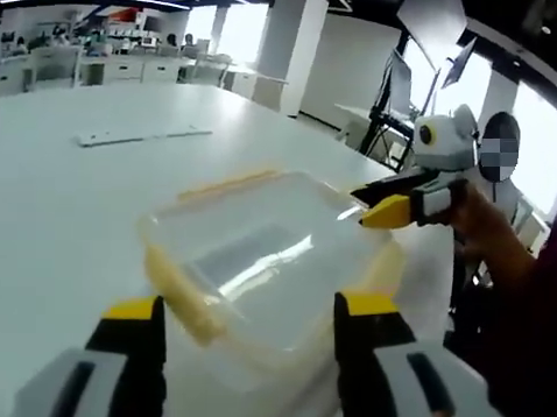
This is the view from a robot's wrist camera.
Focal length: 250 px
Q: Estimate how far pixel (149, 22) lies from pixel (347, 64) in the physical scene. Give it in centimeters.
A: roughly 434.5 cm
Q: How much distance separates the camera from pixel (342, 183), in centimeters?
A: roughly 50.8 cm
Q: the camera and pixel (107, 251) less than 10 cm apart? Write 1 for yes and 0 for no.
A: 0
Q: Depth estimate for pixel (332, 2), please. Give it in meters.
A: roughly 3.536 m
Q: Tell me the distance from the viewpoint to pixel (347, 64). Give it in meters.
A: roughly 4.099 m
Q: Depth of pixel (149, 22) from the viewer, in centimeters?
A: roughly 360.3 cm
